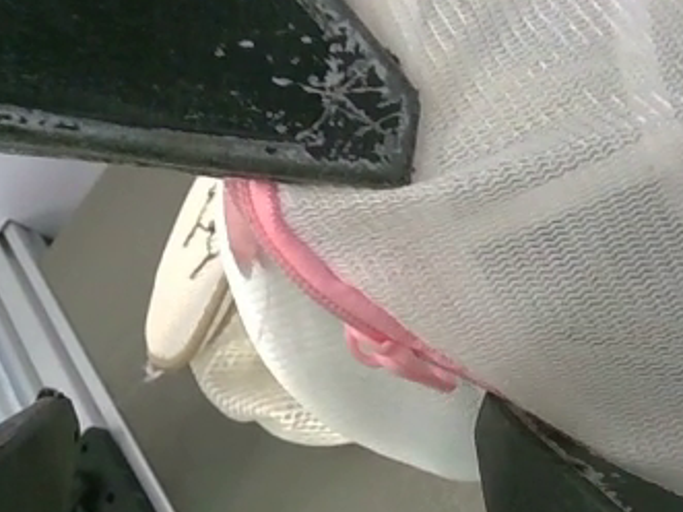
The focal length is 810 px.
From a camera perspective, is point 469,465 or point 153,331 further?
point 153,331

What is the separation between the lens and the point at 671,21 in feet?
0.303

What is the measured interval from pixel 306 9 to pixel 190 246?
0.340 metres

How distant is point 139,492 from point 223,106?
38.8 centimetres

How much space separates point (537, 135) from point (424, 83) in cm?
1.5

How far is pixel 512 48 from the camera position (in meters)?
0.095

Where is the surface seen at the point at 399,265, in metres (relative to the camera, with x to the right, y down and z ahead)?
(0.007, 0.001, 0.101)

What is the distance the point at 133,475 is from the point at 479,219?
0.398m

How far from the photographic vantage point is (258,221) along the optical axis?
0.103 m

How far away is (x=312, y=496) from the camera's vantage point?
15.09 inches

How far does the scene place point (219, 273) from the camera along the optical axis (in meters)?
0.379

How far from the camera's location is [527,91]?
0.311ft

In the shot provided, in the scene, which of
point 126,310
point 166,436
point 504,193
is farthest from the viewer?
point 126,310

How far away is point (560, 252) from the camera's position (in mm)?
96

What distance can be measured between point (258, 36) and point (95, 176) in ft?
1.785

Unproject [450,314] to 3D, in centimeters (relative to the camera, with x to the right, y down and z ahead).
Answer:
(1.4, 0.7, 10.3)

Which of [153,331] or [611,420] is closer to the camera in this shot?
[611,420]

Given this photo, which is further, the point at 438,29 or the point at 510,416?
the point at 510,416

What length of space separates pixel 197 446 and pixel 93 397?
0.317 ft

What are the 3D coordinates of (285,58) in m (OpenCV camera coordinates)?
(-0.007, -0.023, 0.095)

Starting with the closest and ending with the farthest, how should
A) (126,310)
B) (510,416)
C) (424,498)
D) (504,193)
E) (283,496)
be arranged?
(504,193) → (510,416) → (424,498) → (283,496) → (126,310)

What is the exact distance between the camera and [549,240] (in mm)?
96

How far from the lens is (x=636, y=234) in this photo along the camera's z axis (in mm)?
95
